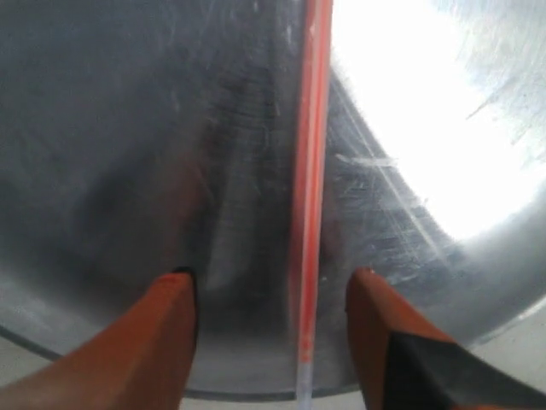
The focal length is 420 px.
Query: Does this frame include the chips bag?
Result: No.
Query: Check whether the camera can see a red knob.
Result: No.
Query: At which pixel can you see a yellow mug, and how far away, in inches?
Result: Not visible.
Query: So how far away from us is the stick near (x=309, y=196) in this picture? Report lengths in inches.
Result: 5.3 inches.
